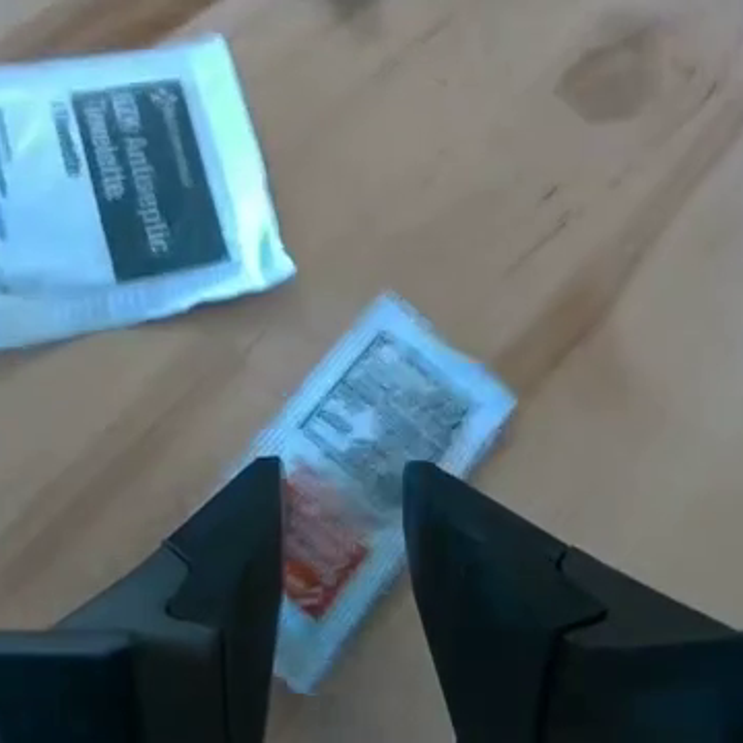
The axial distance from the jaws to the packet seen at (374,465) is 1.4 centimeters.
